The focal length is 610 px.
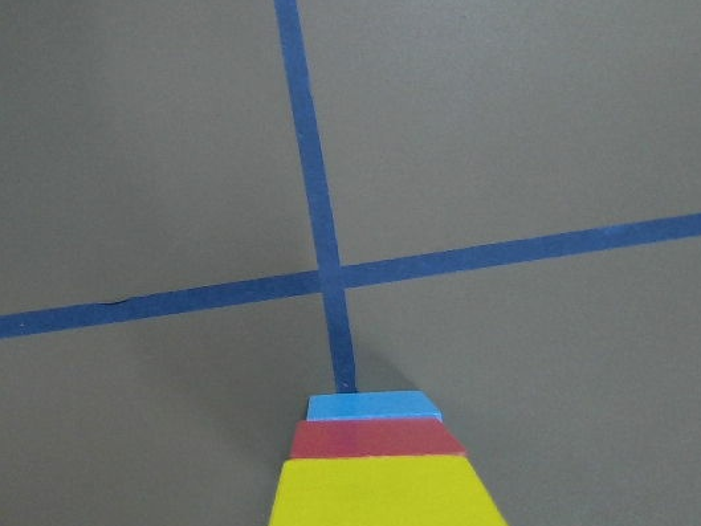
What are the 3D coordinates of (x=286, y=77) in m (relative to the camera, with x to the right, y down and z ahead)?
(-0.028, -0.082, 0.271)

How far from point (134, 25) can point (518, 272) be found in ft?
0.664

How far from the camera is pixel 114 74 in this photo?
27.0cm

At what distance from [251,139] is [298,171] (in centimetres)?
2.5

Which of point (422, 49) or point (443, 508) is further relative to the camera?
point (422, 49)

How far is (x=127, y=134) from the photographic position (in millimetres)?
269

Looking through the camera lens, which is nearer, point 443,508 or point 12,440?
point 443,508

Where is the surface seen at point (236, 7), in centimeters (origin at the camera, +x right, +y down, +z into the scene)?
(-5.1, -11.4, 27.2)

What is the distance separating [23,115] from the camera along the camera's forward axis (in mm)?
269

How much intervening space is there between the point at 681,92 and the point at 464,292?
0.132m

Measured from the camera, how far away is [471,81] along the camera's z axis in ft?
0.894

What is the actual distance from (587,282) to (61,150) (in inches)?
9.40

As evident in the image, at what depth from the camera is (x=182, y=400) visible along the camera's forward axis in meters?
0.267

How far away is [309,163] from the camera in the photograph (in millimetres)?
270

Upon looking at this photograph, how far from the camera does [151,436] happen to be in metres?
0.266

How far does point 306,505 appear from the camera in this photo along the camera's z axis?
14.5cm

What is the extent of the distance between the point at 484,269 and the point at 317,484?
0.469 feet

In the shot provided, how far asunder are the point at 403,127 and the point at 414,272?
6.4 cm

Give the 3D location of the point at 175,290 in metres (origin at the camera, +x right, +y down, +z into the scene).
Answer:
(-0.077, 0.012, 0.268)

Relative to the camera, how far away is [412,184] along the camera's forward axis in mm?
271
